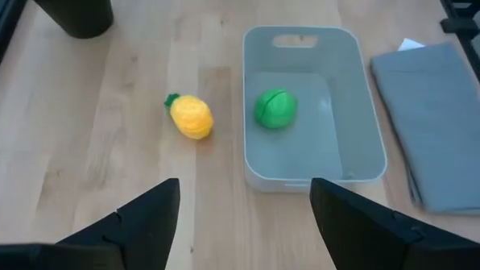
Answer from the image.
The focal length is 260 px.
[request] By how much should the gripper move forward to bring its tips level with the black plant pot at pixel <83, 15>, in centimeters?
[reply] 30.9 cm
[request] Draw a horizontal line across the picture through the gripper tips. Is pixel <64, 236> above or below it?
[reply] below
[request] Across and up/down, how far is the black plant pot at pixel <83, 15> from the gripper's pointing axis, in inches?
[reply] 8.3 in to the left, then 4.1 in up
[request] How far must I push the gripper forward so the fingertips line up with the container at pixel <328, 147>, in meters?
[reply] 0.224 m
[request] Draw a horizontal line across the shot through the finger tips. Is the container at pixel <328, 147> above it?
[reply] yes
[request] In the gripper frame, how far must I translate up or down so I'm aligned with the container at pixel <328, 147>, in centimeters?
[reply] 6.1 cm down
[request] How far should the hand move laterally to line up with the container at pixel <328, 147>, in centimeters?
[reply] 12.6 cm to the right
